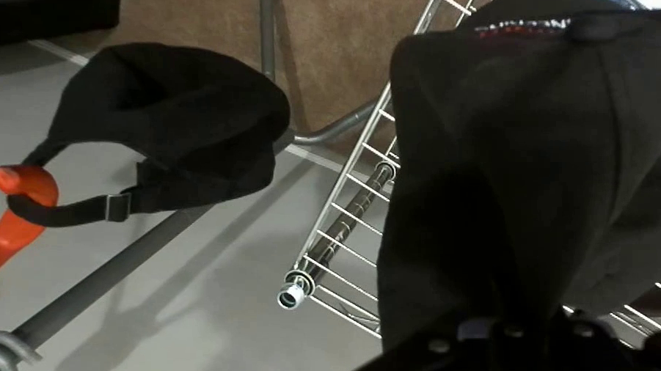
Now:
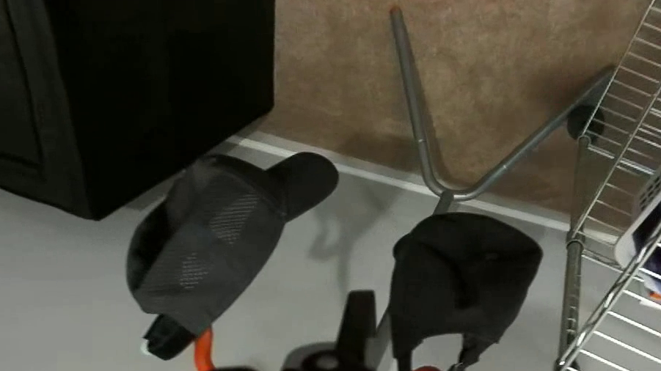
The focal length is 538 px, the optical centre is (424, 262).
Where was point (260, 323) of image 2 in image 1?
hidden
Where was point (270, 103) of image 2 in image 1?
[114, 20]
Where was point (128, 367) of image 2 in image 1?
out of view
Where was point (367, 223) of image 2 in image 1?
hidden
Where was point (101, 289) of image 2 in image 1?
out of view
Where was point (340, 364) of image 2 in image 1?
on the gripper
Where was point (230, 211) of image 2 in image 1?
out of view
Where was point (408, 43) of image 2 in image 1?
out of view
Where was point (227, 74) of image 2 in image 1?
out of view
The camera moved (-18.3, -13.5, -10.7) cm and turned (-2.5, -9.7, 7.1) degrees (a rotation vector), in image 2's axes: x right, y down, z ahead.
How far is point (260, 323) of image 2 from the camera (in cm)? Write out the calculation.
In image 1: hidden, so can't triangulate
Depth ≈ 105.4 cm
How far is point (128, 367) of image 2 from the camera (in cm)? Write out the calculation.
In image 1: out of view, so can't triangulate
Depth ≈ 92.5 cm
